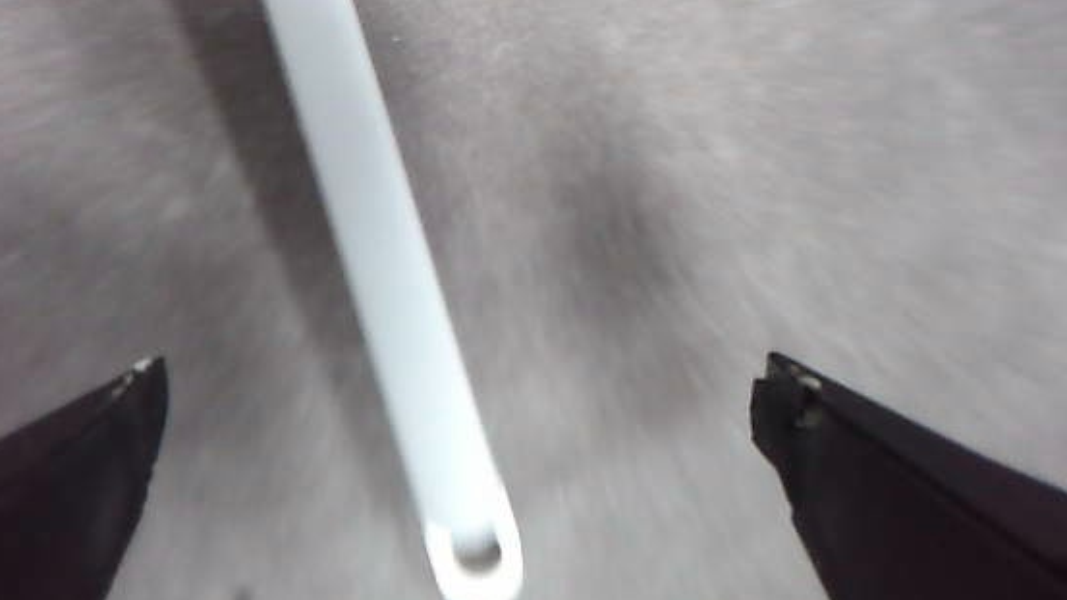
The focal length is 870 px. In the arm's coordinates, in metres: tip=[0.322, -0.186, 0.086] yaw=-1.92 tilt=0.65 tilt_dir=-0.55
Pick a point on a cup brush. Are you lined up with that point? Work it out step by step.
Cup brush: at (357, 211)
Where the gripper would land if it went straight down: (426, 409)
Offset right in the image ≈ -0.016 m
Offset up in the image ≈ 0.043 m
Image right, in the arm's axes = (cos(yaw), sin(yaw)) = (cos(-1.92), sin(-1.92)) = (-0.342, -0.940)
Image up, in the arm's axes = (-sin(yaw), cos(yaw)) = (0.940, -0.342)
Move = offset right × image right + offset up × image up = -0.016 × (-0.342, -0.940) + 0.043 × (0.940, -0.342) = (0.046, 0.000) m
New position = tip + move = (0.322, -0.186) + (0.046, 0.000) = (0.368, -0.186) m
Length of the move = √(0.046² + 0.000²) = 0.046 m
Lined up (within 0.02 m)? 0.046 ≥ 0.02, so no
